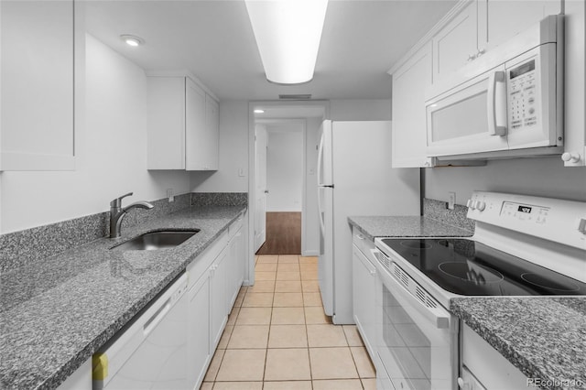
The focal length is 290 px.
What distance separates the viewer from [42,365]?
1.95 ft

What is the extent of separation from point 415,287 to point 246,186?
2544 millimetres

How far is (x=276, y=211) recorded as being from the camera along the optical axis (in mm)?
8711

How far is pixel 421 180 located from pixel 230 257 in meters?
1.79

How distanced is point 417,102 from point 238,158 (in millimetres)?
2084

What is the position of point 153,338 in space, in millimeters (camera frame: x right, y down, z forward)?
(-499, 512, 1052)

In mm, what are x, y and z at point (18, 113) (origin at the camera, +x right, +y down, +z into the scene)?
(-740, -219, 794)

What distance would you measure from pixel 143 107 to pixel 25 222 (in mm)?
1397

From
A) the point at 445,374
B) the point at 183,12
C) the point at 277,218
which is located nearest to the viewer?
the point at 445,374

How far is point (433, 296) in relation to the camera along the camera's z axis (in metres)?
1.04

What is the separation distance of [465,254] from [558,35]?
0.95 metres

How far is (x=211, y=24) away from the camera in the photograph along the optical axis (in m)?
1.71

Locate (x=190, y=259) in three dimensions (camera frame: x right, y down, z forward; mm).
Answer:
(-484, 306, 1396)

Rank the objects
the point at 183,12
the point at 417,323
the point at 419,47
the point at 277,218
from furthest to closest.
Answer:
the point at 277,218
the point at 419,47
the point at 183,12
the point at 417,323

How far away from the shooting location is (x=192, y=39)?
6.27 ft

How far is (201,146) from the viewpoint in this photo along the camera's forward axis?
2.87 meters

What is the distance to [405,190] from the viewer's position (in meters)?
2.49

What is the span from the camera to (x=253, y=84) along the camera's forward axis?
9.30 ft

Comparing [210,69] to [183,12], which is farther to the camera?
[210,69]

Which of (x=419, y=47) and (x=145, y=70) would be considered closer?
(x=419, y=47)

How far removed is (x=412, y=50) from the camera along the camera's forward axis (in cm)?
206

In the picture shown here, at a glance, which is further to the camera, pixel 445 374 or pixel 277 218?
pixel 277 218

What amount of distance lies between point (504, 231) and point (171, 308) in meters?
1.62
